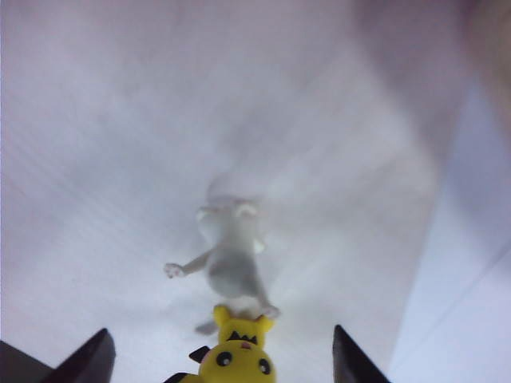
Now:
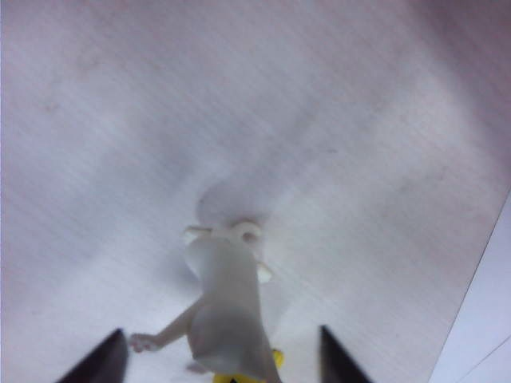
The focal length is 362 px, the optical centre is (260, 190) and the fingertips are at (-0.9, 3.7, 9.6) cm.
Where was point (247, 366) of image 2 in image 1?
[246, 284]
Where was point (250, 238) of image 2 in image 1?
[247, 216]
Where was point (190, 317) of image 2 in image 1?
[206, 258]
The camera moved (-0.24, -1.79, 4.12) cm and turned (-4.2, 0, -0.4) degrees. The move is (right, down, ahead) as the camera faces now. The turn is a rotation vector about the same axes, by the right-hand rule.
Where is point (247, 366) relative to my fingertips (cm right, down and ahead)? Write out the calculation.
In image 1: (246, 284)
Lens distortion: small
With the camera's turn undone = (246, 284) rotated by (4.2, 0, 0.4) degrees = (246, 256)
Shift in y = 256 − 366 = -110 px
Pixels from centre = 256 − 190 = 66 px
Depth = (focal length × move down − pixels from centre × move ahead) / shift = (362 × (-1.79) − 66 × 4.12) / (-110) = (-647.98 − 271.92) / (-110) = -919.9 / (-110) = 8.4 cm
Right of the camera = (x − centre x) × depth / focal length = (247 − 260) × 8.4 / 362 = -0.3 cm
Down from the camera = (y − centre y) × depth / focal length = (366 − 190) × 8.4 / 362 = 4.1 cm
Offset = (right, down, depth) − fingertips = (-0.3, 4.1, 8.4) − (-0.9, 3.7, 9.6) = (0.6, 0.4, -1.2) cm
Between the fingers? yes
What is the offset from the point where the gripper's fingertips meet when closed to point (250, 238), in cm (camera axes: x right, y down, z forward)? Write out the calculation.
In image 1: (247, 216)
Lens distortion: small
With the camera's turn undone = (247, 216) rotated by (4.2, 0, 0.4) degrees = (247, 189)
Shift in y = 189 − 238 = -49 px
Pixels from centre = 189 − 190 = -1 px
Depth = (focal length × move down − pixels from centre × move ahead) / shift = (362 × (-1.79) − (-1) × 4.12) / (-49) = (-647.98 − (-4.12)) / (-49) = -643.86 / (-49) = 13.1 cm
Right of the camera = (x − centre x) × depth / focal length = (250 − 260) × 13.1 / 362 = -0.4 cm
Down from the camera = (y − centre y) × depth / focal length = (238 − 190) × 13.1 / 362 = 1.7 cm
Offset = (right, down, depth) − fingertips = (-0.4, 1.7, 13.1) − (-0.9, 3.7, 9.6) = (0.5, -2.0, 3.5) cm
Between the fingers? no
